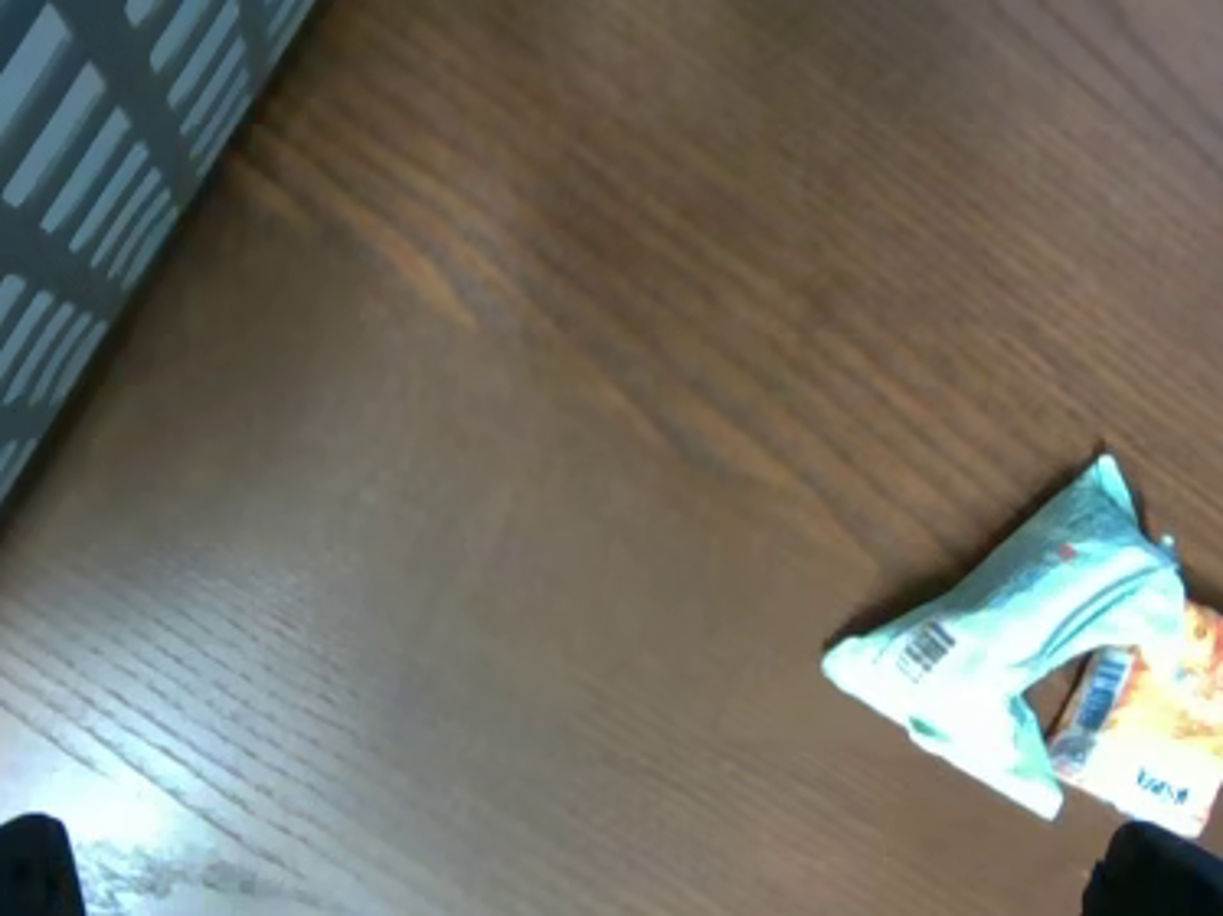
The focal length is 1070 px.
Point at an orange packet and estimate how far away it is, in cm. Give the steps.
Position in the image: (1152, 721)
Endpoints: (1116, 804), (1211, 613)
Apparent size = √((1211 - 1116)² + (804 - 613)²) = 213 px
Actual size ≈ 7.2 cm
Distance = focal length · actual size / apparent size = 1070 · 7.2 / 213 = 36.2 cm
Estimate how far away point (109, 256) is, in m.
0.253
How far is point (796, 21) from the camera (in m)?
0.366
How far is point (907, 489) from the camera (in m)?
0.375
